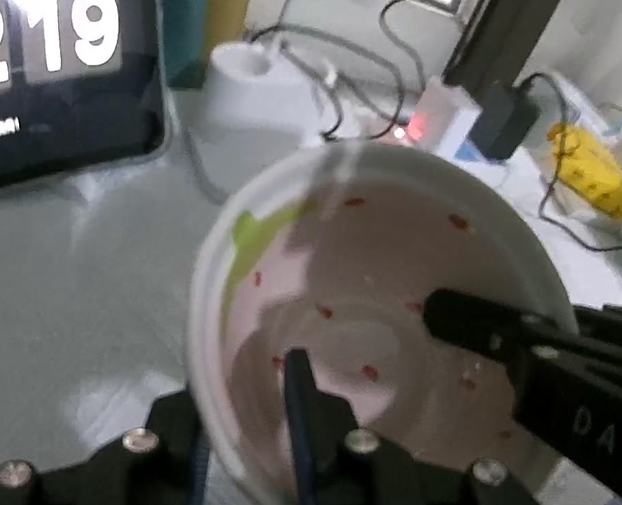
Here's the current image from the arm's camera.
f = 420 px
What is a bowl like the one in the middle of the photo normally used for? Holding or serving food
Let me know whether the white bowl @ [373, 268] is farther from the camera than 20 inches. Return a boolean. False
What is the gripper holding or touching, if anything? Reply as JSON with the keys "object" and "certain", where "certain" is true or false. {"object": "white bowl", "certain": false}
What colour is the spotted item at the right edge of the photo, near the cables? Yellow
